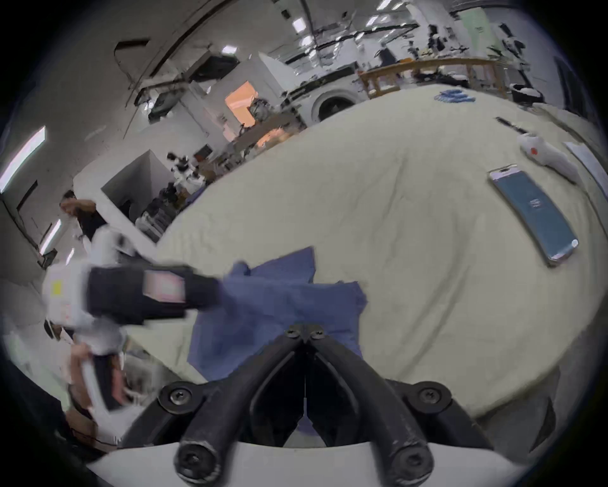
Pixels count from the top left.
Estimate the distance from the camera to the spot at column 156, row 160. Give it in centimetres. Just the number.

364.0

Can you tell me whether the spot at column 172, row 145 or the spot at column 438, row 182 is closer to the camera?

spot at column 438, row 182

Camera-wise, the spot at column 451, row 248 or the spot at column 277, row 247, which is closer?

spot at column 451, row 248

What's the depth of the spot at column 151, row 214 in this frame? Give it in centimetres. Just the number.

349.4

